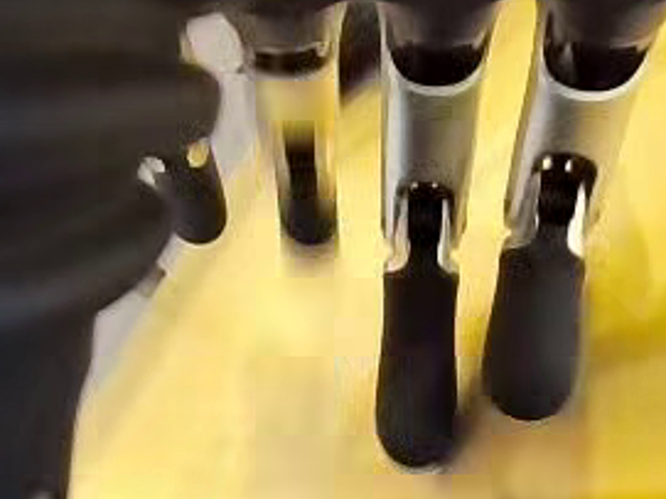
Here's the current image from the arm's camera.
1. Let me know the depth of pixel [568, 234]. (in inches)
Approx. 5.1 in
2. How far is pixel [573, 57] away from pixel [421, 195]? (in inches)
Approx. 1.4 in
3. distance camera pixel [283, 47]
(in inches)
Approx. 4.8 in
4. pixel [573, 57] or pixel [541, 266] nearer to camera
Pixel [573, 57]
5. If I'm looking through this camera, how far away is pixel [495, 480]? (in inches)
Approx. 5.4 in
